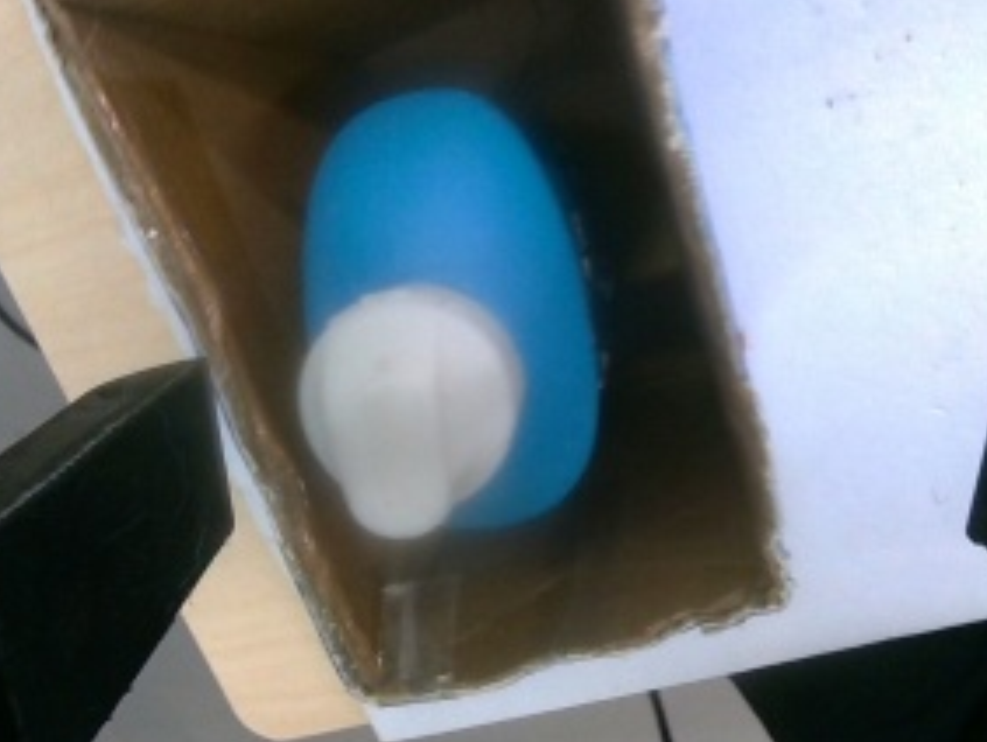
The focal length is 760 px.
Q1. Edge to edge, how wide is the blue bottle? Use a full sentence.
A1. To grasp the blue bottle, the gripper must open about 5.0cm.

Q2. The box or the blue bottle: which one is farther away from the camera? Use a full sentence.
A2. Between the box and the blue bottle, the more distant from the lens is the box.

